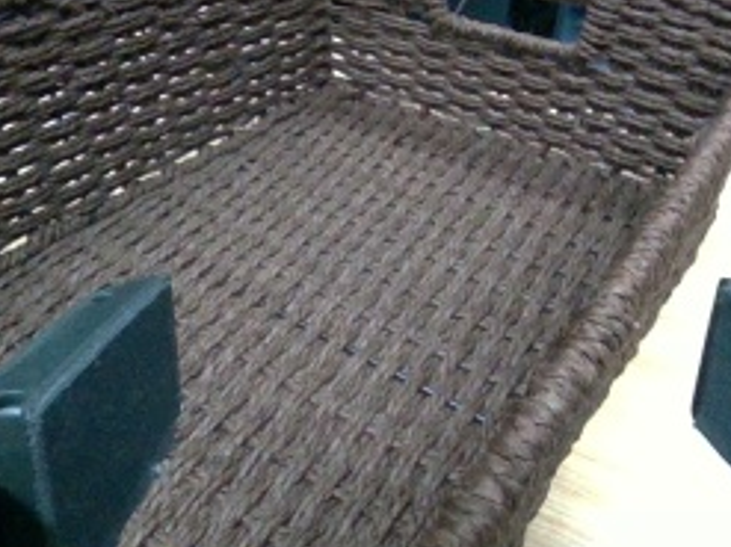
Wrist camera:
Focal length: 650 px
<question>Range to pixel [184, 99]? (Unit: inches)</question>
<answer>Roughly 13.6in.</answer>
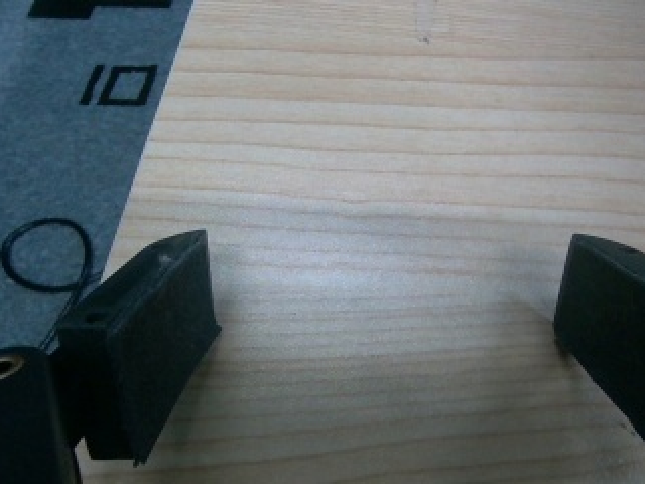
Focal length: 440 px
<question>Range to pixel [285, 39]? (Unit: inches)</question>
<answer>Roughly 5.7in.</answer>
